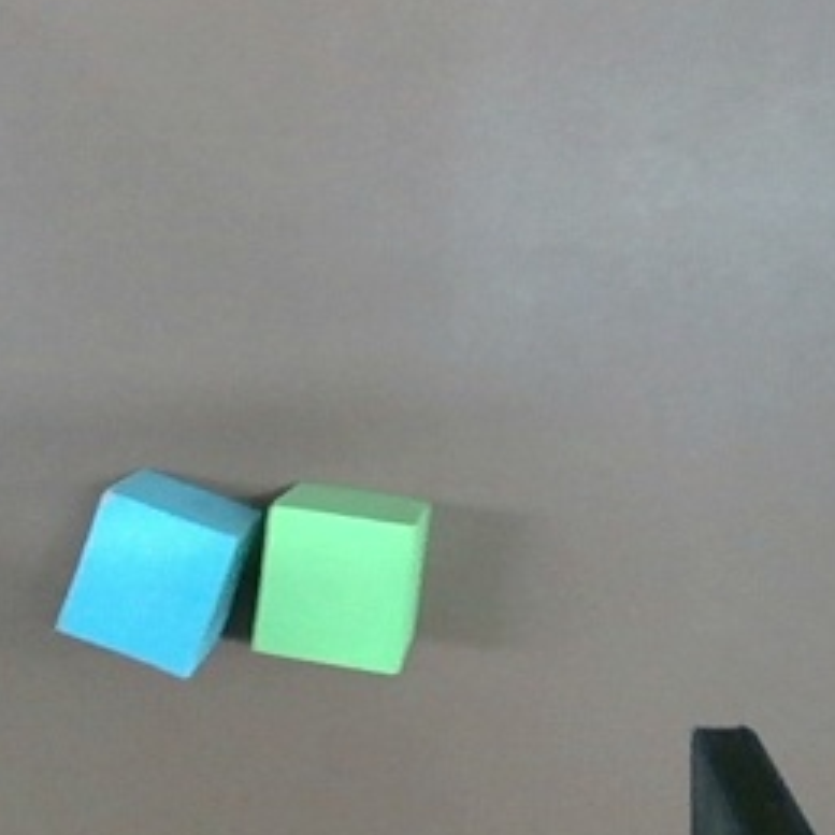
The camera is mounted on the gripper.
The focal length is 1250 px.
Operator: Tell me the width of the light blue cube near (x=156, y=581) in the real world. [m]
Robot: 0.063 m
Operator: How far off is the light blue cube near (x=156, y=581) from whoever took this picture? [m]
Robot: 0.502 m
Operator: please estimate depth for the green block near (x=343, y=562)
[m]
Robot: 0.496 m
